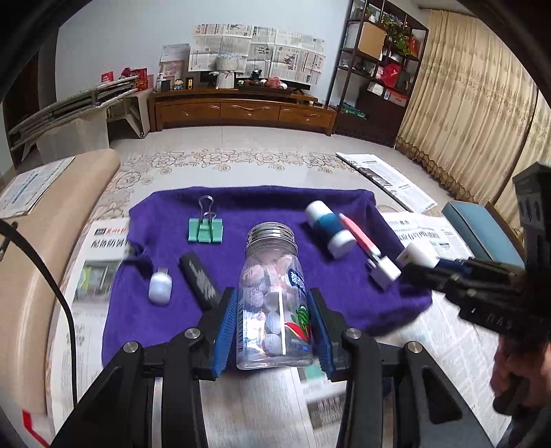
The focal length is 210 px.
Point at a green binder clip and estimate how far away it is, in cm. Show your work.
Location: (206, 230)
Edge pixels: (189, 218), (222, 220)
Size in the image = √((222 − 189)² + (220 − 218)²) = 33 px
Actual size ≈ 4.0 cm
Depth = focal length × actual size / size in the image = 210 × 4.0 / 33 = 25.5 cm
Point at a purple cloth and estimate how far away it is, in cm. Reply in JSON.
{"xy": [241, 207], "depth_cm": 29.2}
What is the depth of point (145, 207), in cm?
22.9
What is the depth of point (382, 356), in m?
0.07
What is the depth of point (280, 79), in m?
1.60
